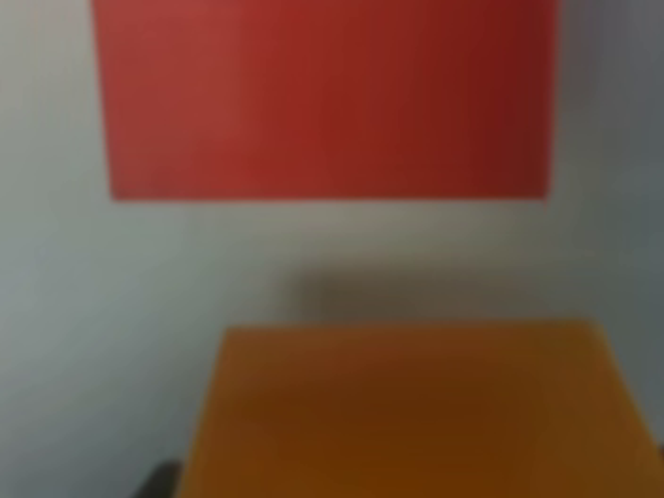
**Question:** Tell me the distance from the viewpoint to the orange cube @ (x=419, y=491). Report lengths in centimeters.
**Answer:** 10.1 cm

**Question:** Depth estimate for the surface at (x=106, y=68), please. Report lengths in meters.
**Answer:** 0.101 m

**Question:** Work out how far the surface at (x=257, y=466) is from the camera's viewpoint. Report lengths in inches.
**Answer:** 4.1 in

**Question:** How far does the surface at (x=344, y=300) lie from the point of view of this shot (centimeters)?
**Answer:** 15.3 cm

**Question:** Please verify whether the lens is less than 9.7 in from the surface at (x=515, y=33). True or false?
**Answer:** True

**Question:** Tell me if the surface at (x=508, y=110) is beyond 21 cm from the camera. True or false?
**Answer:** False

